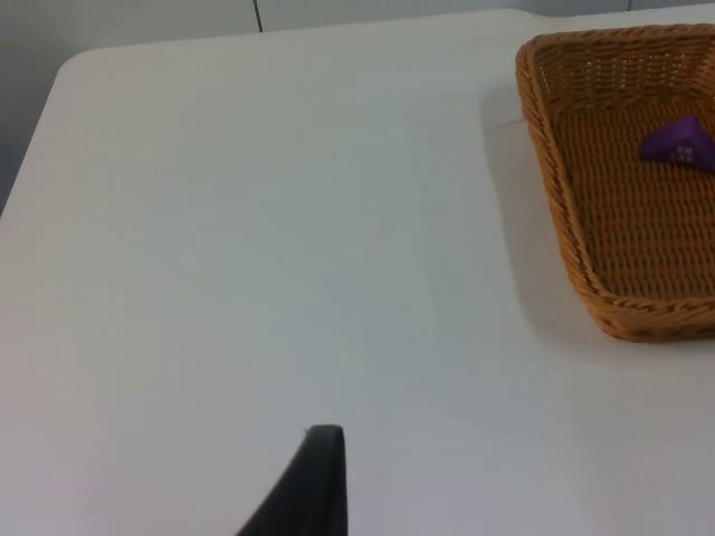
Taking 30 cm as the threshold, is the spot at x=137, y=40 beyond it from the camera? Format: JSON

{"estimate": true}

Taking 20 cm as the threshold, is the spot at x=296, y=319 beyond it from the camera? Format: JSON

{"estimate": true}

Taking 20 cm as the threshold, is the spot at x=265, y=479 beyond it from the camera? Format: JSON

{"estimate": true}

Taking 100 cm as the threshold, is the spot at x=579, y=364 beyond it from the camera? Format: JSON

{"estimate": false}

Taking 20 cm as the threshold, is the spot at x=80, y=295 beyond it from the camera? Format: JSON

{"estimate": true}

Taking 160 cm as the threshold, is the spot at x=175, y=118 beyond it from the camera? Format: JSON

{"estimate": false}

